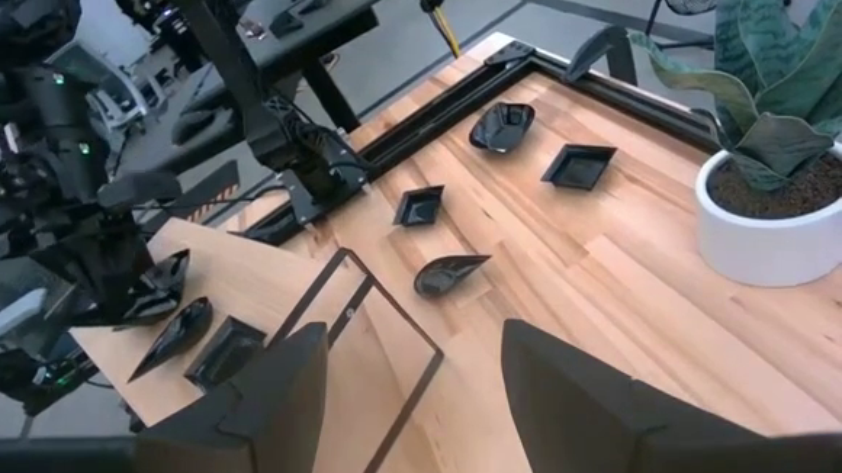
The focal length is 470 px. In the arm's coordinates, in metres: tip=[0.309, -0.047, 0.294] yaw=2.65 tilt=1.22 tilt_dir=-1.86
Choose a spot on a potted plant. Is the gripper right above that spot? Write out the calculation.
Potted plant: at (770, 183)
Going straight down, the gripper lands: below the picture
Gap right in the picture: about 0.187 m
Gap up in the picture: about 0.211 m
Picture right, in the arm's axes = (cos(yaw), sin(yaw)) = (cos(2.65), sin(2.65)) = (-0.882, 0.472)
Picture up, in the arm's axes = (-sin(yaw), cos(yaw)) = (-0.472, -0.882)
Move = gap right * picture right + gap up * picture up = 0.187 * (-0.882, 0.472) + 0.211 * (-0.472, -0.882) = (-0.265, -0.098) m
Goal = tip + move = (0.309, -0.047) + (-0.265, -0.098) = (0.044, -0.145) m
Length of the move = sqrt((-0.265)^2 + (-0.098)^2) = 0.283 m
Lined up (within 0.02 m)? 0.283 >= 0.02, so no
